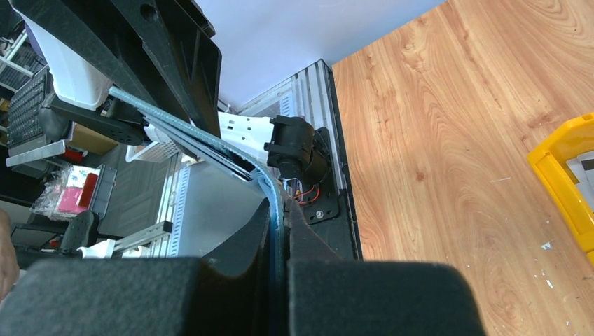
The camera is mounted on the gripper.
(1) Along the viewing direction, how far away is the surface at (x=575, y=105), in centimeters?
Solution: 38.3 cm.
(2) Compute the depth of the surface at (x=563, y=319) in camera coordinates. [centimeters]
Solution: 31.0 cm.
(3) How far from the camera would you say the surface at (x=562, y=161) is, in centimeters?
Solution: 35.5 cm.
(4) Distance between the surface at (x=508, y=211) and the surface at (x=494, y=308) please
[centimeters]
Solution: 11.9 cm.
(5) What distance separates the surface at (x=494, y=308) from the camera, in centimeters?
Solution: 34.5 cm.
